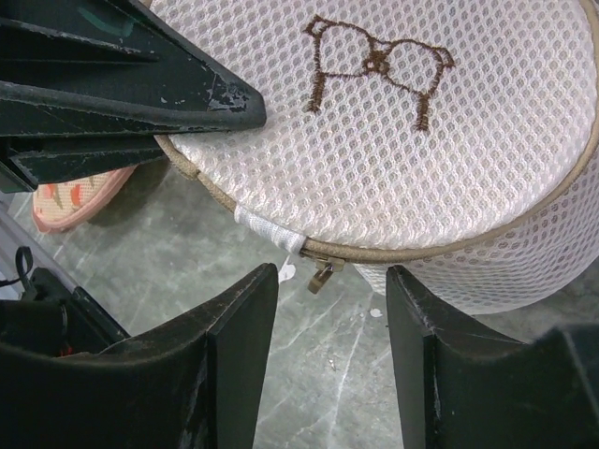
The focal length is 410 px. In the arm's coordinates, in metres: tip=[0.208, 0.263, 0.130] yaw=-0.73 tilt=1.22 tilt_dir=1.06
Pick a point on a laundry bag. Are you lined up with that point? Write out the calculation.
Laundry bag: pixel (434, 159)
Going straight down, the gripper lands at: (331, 273)
Error right in the picture ~ 0.041 m
Error up in the picture ~ 0.037 m
Picture right, in the arm's axes = (cos(yaw), sin(yaw)) = (cos(-0.73), sin(-0.73)) = (0.745, -0.667)
Picture up, in the arm's axes = (-sin(yaw), cos(yaw)) = (0.667, 0.745)
Move = error right * picture right + error up * picture up = 0.041 * (0.745, -0.667) + 0.037 * (0.667, 0.745) = (0.055, 0.000) m
New position = tip + move = (0.208, 0.263) + (0.055, 0.000) = (0.263, 0.263) m
Length of the move = sqrt(0.055**2 + 0.000**2) = 0.055 m
Lined up (within 0.02 m)? 0.055 >= 0.02, so no
